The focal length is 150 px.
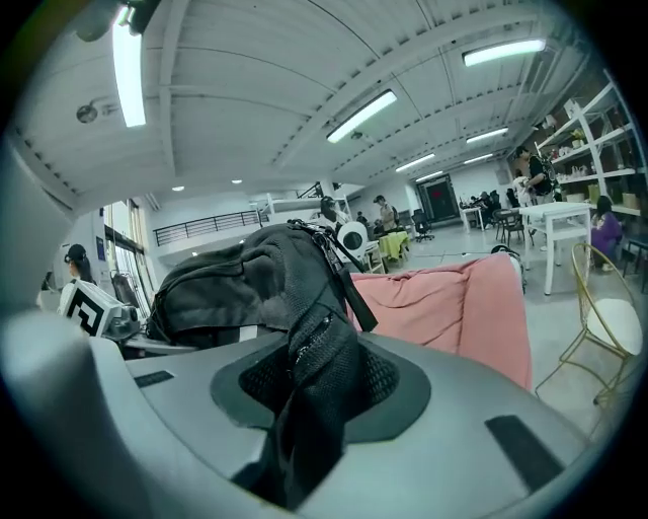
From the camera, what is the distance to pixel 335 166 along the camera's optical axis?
12.851 feet

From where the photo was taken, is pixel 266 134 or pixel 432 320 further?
pixel 266 134

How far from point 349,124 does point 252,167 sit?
2.110 m

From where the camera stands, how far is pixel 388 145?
323.2 cm

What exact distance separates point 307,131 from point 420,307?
9.279 feet

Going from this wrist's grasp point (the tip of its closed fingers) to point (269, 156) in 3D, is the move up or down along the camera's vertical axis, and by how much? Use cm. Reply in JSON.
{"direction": "up", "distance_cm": 207.1}

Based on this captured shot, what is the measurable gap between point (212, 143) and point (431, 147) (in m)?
5.555

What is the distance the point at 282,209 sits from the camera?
2.900m

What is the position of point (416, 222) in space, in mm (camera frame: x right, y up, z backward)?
(3281, 1230, -4874)

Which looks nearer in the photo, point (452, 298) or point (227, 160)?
point (452, 298)

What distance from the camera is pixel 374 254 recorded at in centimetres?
243.7

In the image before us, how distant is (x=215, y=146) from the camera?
5.864ft

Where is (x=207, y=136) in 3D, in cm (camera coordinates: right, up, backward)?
(-166.3, 172.0, -151.0)

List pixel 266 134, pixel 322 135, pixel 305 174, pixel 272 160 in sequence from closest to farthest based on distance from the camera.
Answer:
pixel 266 134 → pixel 322 135 → pixel 272 160 → pixel 305 174

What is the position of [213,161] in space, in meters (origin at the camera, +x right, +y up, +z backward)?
(-1.970, 1.698, -2.104)

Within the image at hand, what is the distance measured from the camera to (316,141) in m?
2.589

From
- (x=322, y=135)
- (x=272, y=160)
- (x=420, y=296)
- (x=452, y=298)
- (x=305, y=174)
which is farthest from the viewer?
(x=305, y=174)

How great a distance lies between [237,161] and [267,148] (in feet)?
2.115

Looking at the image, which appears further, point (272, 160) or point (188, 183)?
point (272, 160)

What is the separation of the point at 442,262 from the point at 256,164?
168.28 inches

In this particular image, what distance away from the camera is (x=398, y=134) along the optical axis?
2.755 metres

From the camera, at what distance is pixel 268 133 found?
2000mm

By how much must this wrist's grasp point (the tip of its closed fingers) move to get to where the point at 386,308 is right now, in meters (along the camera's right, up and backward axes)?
(0.208, -0.113, -0.354)

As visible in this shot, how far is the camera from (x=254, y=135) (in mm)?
1929

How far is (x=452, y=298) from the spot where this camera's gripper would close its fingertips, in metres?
0.424

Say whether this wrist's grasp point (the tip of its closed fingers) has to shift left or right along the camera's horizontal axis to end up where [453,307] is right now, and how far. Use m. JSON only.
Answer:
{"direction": "right", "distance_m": 0.352}

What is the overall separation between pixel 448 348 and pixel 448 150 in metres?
6.402
